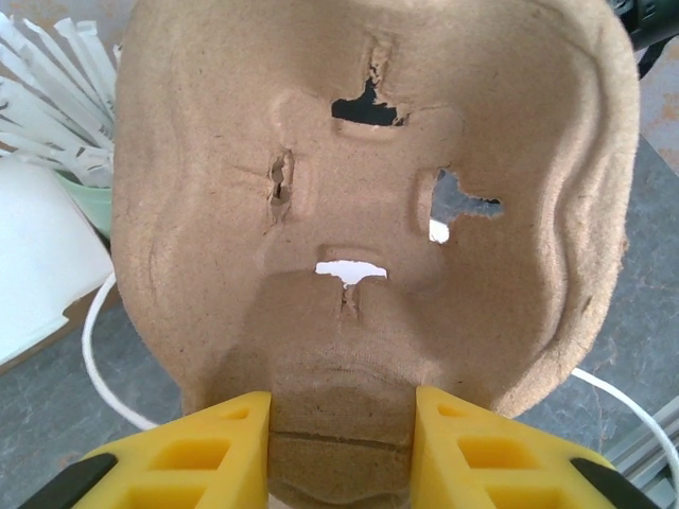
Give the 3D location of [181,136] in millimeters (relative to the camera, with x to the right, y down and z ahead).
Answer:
(-32, -25, 87)

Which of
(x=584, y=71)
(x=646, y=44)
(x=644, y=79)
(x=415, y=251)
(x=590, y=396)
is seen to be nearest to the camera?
(x=584, y=71)

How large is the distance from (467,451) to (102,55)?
39.2cm

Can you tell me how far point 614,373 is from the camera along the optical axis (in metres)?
0.521

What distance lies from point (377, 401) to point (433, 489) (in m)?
0.024

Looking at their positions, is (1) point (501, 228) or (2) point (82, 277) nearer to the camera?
(1) point (501, 228)

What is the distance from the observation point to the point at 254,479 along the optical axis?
0.066 metres

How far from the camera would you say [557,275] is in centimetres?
8.6

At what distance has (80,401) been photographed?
1.338 feet

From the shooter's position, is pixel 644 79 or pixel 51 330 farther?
pixel 644 79

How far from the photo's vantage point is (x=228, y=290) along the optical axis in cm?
10.2

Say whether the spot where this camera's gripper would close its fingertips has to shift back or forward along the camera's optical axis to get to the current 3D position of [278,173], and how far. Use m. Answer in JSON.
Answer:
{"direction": "forward", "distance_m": 0.021}

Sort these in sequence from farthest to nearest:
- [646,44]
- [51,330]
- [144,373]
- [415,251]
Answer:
[144,373]
[51,330]
[646,44]
[415,251]

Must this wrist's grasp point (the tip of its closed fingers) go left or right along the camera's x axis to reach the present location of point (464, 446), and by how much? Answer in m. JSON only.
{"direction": "right", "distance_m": 0.021}

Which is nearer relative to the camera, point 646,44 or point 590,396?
point 646,44

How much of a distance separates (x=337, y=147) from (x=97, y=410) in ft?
1.369

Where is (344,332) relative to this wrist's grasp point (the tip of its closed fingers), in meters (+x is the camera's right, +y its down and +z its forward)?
(0.001, -0.017, 0.002)

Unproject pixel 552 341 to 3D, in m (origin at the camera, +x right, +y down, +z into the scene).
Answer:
(0.046, 0.018, 0.087)

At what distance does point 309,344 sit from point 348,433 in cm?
2.0

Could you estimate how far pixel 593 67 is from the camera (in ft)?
0.267

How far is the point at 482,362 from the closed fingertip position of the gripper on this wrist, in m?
0.034

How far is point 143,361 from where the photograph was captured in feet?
1.417

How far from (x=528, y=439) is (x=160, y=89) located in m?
0.093

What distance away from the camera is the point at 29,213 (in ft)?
1.400

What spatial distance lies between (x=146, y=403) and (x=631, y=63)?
18.01 inches

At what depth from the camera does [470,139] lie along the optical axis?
0.107 metres

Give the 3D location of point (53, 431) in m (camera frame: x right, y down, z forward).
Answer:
(-0.268, 0.168, 0.394)
